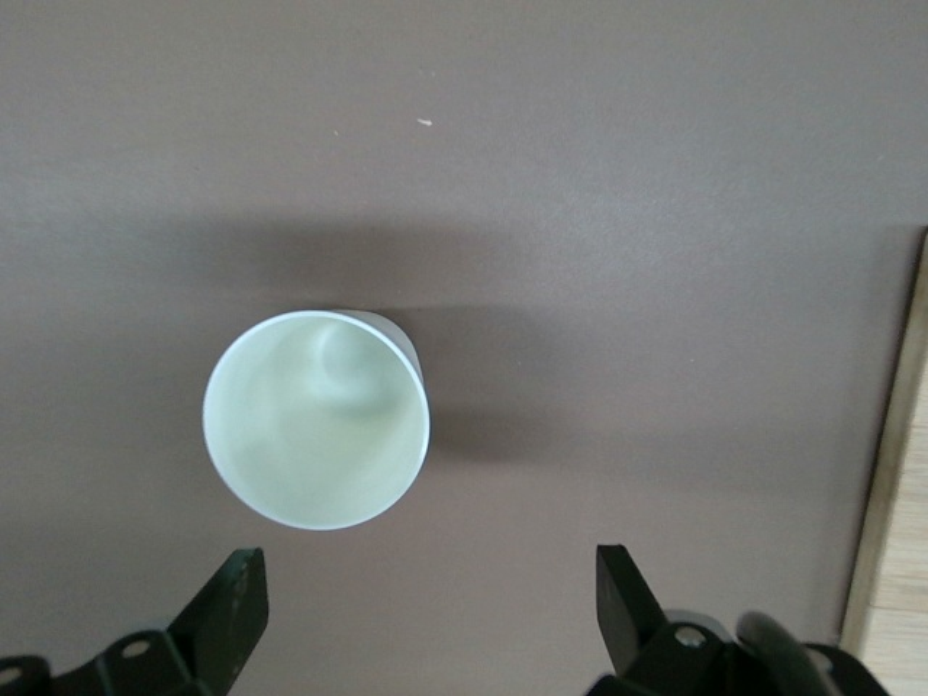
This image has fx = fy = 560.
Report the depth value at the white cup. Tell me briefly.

Looks like 26.1 centimetres.

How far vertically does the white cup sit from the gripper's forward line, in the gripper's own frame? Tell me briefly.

Offset is 2.2 centimetres up.

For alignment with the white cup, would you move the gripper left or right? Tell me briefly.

It's left for the white cup.

